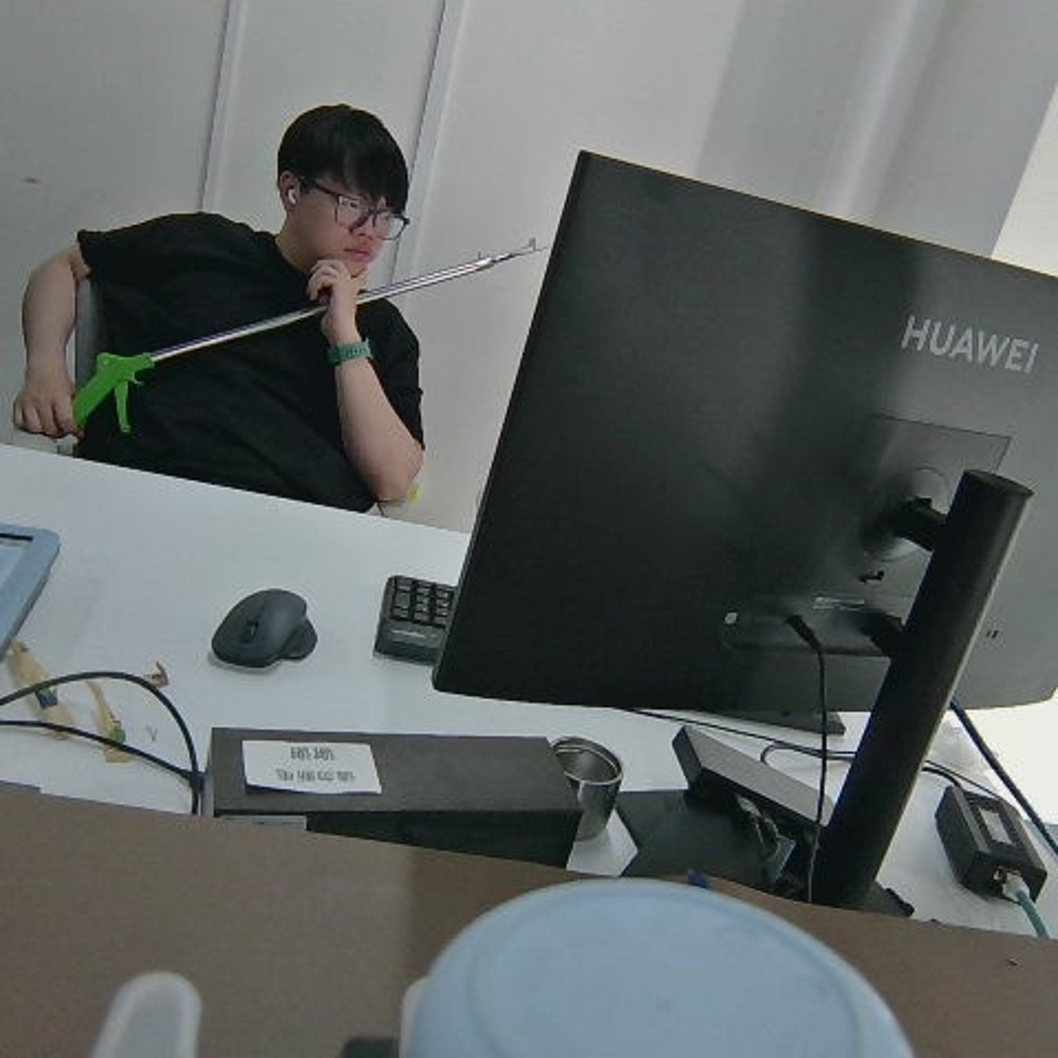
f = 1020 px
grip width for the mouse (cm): 7.8
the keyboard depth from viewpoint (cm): 93.8
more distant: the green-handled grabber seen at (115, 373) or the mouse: green-handled grabber
